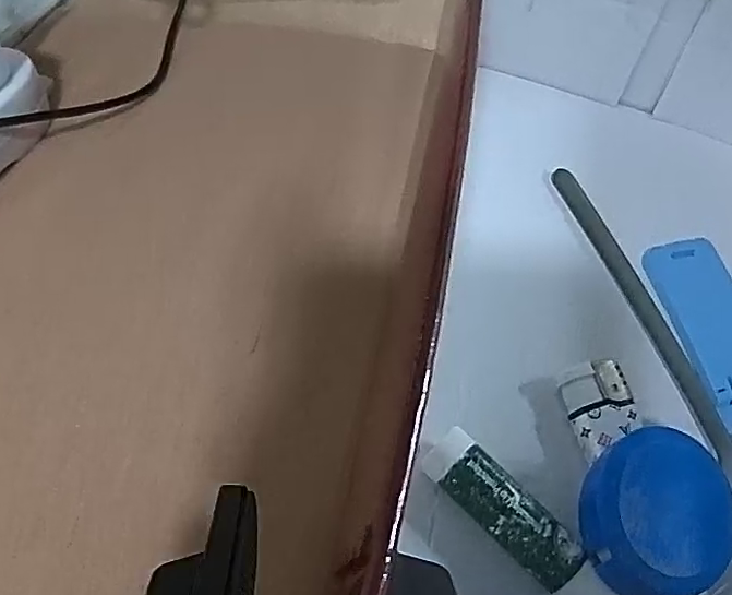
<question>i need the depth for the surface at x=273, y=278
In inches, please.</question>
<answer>About 8.3 in</answer>
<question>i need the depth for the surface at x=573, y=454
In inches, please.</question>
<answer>About 7.5 in</answer>
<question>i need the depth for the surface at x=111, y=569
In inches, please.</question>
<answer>About 6.2 in</answer>
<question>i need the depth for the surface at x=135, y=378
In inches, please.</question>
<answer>About 7.4 in</answer>
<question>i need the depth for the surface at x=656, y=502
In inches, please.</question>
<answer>About 6.3 in</answer>
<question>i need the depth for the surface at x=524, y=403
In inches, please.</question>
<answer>About 7.8 in</answer>
